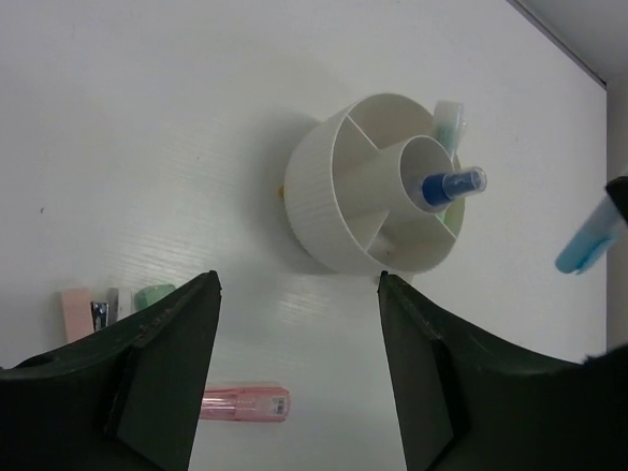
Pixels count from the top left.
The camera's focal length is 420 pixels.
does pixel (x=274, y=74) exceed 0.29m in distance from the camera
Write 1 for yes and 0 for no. 1
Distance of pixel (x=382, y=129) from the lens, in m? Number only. 0.379
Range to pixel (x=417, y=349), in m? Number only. 0.097
